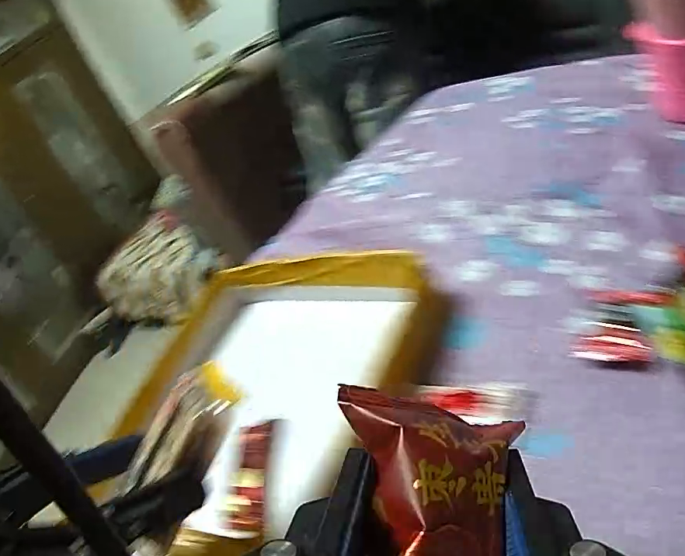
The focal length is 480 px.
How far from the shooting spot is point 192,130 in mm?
1294

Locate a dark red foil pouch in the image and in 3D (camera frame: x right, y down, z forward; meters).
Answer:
[438,512], at (0.020, 0.052, 0.095)

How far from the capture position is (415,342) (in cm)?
30.1

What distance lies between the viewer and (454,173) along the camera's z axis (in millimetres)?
488

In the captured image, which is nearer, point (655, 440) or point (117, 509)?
point (117, 509)

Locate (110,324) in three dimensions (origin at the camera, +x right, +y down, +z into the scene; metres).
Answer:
(-1.451, 0.239, 2.713)

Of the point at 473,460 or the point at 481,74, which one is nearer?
the point at 473,460

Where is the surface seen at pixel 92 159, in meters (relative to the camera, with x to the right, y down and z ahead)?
(-1.715, -0.829, 2.856)

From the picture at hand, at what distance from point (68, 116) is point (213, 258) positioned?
79.71 inches

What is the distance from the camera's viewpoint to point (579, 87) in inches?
20.77

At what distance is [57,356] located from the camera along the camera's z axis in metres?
2.669

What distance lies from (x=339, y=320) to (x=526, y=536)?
1.005ft

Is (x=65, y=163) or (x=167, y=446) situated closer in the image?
(x=167, y=446)

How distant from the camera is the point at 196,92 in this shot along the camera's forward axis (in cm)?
131.9

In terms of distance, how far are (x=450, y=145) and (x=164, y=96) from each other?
2.808 m

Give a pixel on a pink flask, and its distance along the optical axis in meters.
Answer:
(675, 54), 0.325 meters

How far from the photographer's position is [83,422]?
221.0cm

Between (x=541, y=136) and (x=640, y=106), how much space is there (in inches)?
4.81

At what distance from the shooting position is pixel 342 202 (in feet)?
1.765
